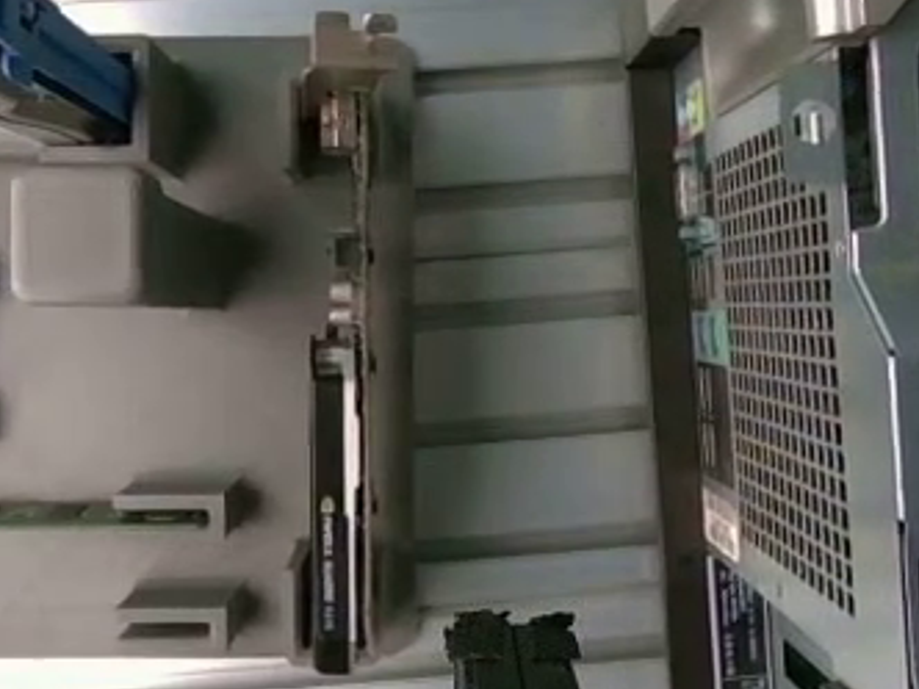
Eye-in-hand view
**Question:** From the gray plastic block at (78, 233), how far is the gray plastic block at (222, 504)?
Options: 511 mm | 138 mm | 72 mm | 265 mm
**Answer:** 138 mm

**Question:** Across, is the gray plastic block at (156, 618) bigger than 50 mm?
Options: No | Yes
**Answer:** No

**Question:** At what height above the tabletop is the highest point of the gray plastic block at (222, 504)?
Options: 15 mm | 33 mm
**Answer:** 33 mm

